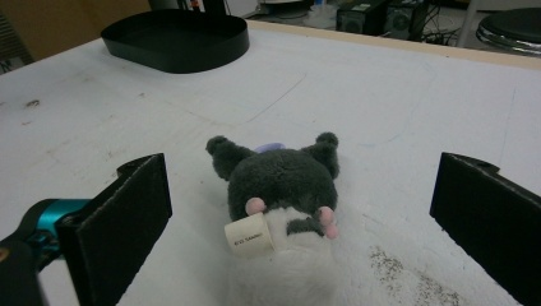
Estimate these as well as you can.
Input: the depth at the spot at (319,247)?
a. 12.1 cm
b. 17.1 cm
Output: a
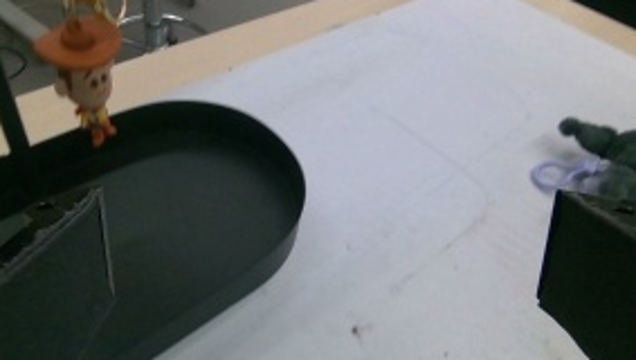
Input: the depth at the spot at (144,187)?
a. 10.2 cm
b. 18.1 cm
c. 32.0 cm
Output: c
